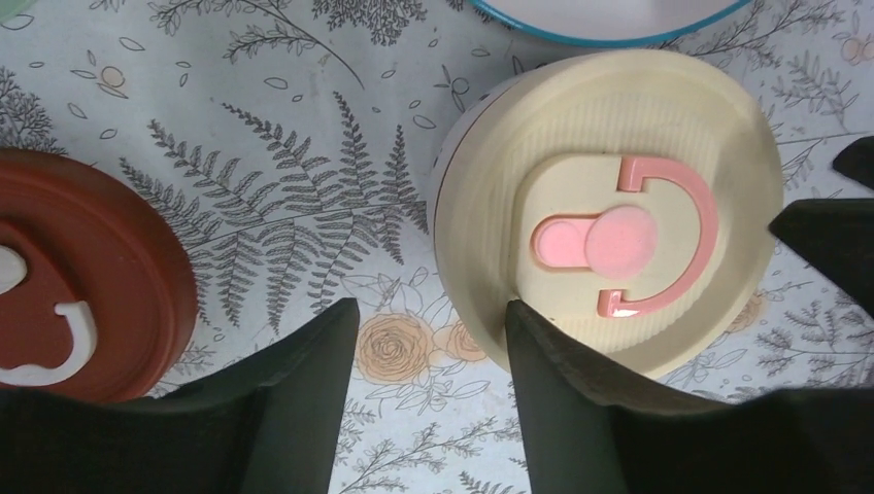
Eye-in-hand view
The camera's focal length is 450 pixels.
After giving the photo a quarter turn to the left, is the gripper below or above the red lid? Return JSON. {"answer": "above"}
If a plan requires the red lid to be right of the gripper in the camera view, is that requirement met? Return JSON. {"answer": "no"}
